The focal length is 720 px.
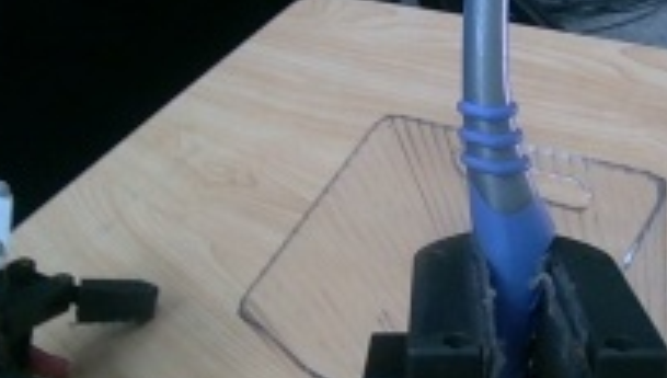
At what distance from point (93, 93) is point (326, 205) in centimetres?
104.7

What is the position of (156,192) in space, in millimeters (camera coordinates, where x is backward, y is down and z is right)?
(-515, 4, -119)

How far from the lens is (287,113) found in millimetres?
521

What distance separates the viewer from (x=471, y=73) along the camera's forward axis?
0.10 m

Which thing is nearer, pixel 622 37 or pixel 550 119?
pixel 550 119

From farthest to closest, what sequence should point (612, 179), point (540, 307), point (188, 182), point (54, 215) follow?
point (54, 215), point (188, 182), point (612, 179), point (540, 307)

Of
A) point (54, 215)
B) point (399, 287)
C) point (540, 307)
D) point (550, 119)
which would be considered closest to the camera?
point (540, 307)

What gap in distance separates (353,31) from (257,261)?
230 mm

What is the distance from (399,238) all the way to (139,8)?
105.9 cm

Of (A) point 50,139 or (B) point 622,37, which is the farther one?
(B) point 622,37

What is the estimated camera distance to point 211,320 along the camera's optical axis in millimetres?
399

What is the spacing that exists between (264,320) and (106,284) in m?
0.19

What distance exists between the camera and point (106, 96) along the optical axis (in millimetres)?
1230

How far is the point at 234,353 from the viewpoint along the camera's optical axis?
374 mm

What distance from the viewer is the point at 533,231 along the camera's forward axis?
9.9 centimetres

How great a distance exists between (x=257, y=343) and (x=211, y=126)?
22.1 centimetres

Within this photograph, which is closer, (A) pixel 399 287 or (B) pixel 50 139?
(A) pixel 399 287

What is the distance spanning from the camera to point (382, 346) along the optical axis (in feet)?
0.29

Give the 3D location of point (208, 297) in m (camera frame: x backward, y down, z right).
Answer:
(-0.415, 0.062, -0.069)

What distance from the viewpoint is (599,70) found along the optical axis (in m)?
0.42

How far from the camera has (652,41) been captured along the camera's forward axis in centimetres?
142.3

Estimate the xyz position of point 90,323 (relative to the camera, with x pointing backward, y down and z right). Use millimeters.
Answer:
(-403, 74, -130)

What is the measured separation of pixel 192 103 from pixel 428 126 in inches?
14.49
